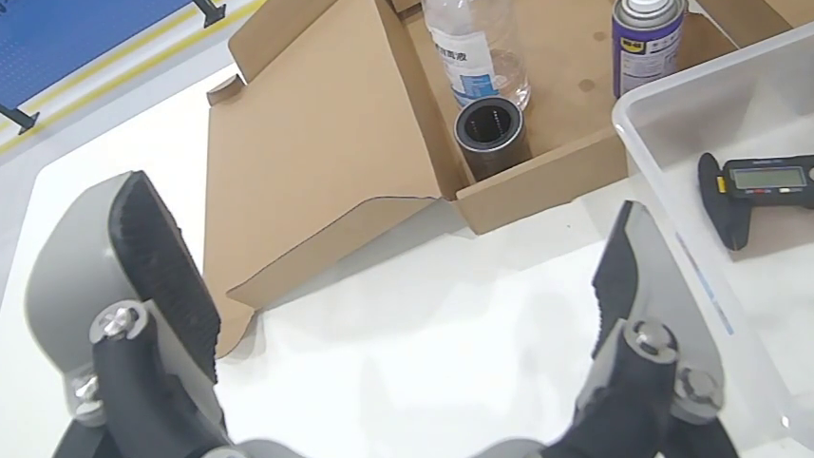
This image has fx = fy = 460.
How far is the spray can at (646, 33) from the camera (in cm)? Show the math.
Physical size ≈ 4.4 cm
Edges: (612, 33), (682, 33)
Size in pixels = 682 − 612 = 70 px
Distance = focal length × physical size ÷ size in pixels = 460 × 4.4 ÷ 70 = 28.9 cm
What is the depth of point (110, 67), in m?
2.752
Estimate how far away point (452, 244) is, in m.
0.373
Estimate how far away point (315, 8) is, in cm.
52.2
